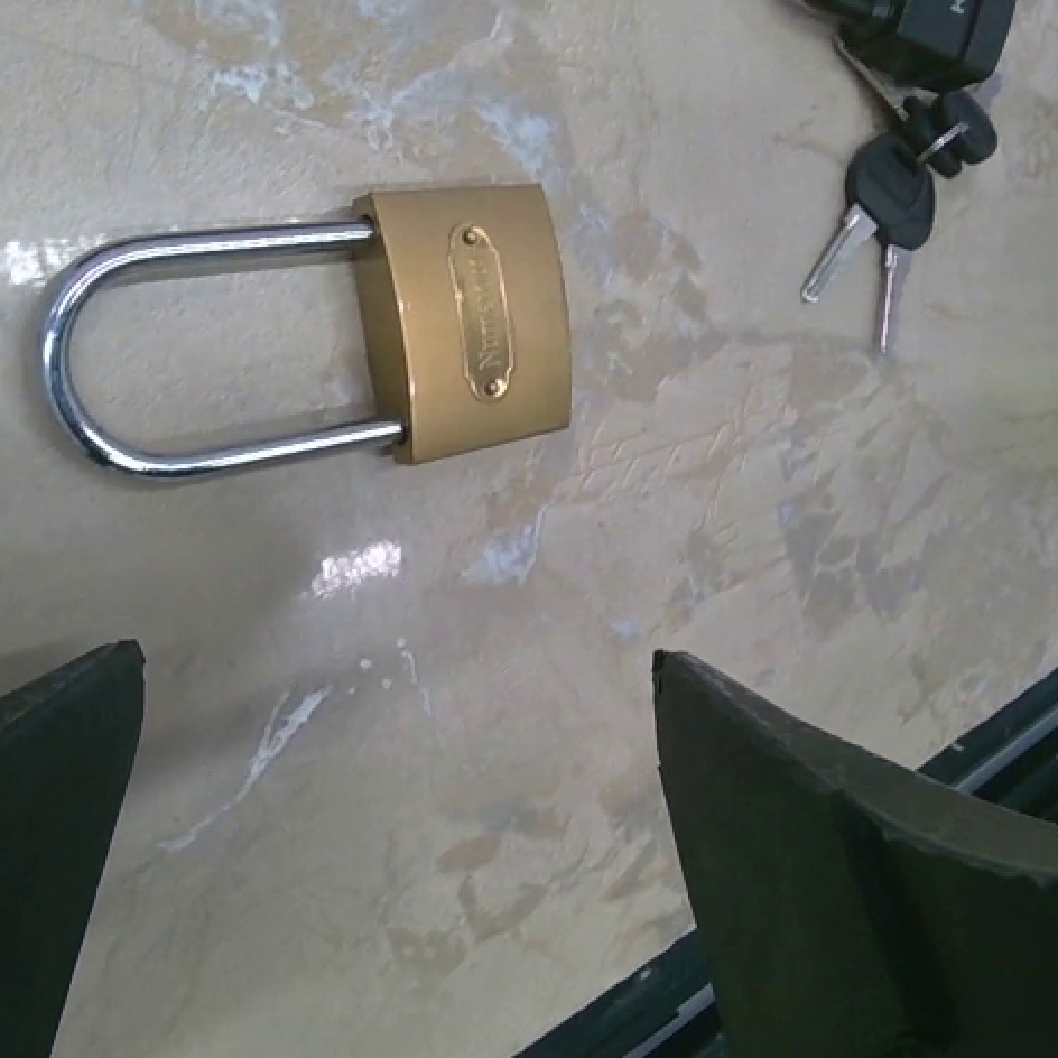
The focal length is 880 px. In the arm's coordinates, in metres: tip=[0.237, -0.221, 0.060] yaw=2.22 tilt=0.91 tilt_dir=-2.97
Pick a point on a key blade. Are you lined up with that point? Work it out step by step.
Key blade: at (859, 227)
Spot straight below the gripper: (286, 625)
Offset right in the picture: about 0.190 m
Offset up in the picture: about 0.112 m
Picture right, in the arm's axes = (cos(yaw), sin(yaw)) = (cos(2.22), sin(2.22)) = (-0.605, 0.797)
Picture up, in the arm's axes = (-sin(yaw), cos(yaw)) = (-0.797, -0.605)
Move = offset right * picture right + offset up * picture up = 0.190 * (-0.605, 0.797) + 0.112 * (-0.797, -0.605) = (-0.204, 0.084) m
New position = tip + move = (0.237, -0.221) + (-0.204, 0.084) = (0.033, -0.137) m
Distance to move = sqrt((-0.204)^2 + 0.084^2) = 0.221 m
Lined up (within 0.02 m)? 0.221 >= 0.02, so no
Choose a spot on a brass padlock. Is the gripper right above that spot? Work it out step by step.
Brass padlock: at (460, 267)
Spot straight below the gripper: (286, 625)
Offset right in the picture: about 0.032 m
Offset up in the picture: about 0.076 m
Picture right, in the arm's axes = (cos(yaw), sin(yaw)) = (cos(2.22), sin(2.22)) = (-0.605, 0.797)
Picture up, in the arm's axes = (-sin(yaw), cos(yaw)) = (-0.797, -0.605)
Move = offset right * picture right + offset up * picture up = 0.032 * (-0.605, 0.797) + 0.076 * (-0.797, -0.605) = (-0.080, -0.020) m
New position = tip + move = (0.237, -0.221) + (-0.080, -0.020) = (0.157, -0.241) m
Distance to move = sqrt((-0.080)^2 + (-0.020)^2) = 0.082 m
Lined up (within 0.02 m)? 0.082 >= 0.02, so no
